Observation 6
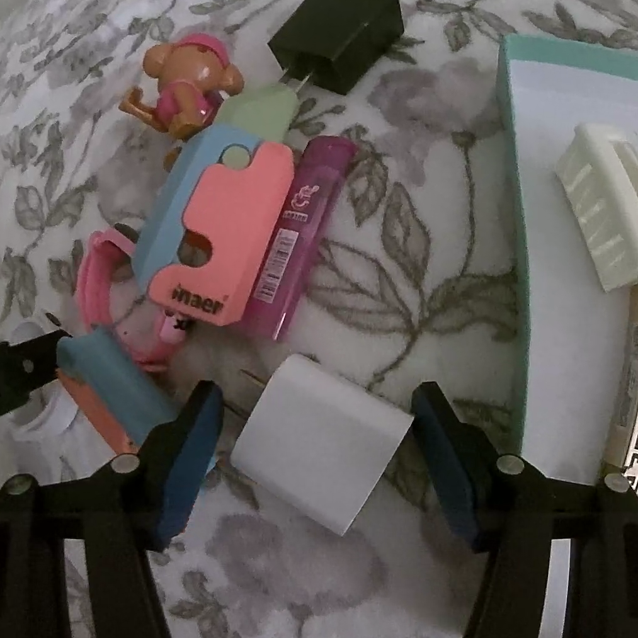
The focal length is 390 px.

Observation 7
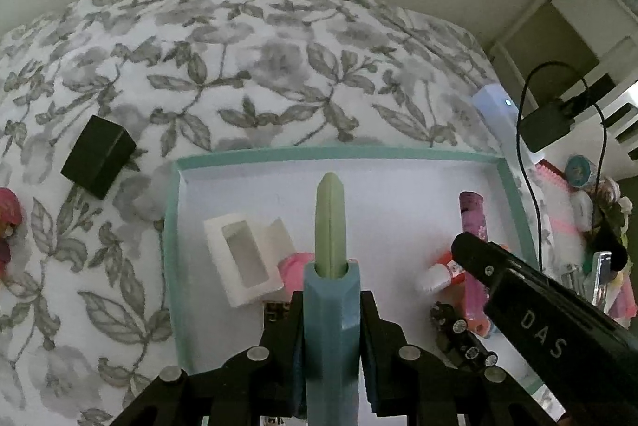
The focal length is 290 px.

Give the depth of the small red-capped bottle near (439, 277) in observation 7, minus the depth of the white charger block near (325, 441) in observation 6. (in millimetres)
86 mm
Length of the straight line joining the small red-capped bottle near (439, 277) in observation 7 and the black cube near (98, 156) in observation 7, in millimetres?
249 mm
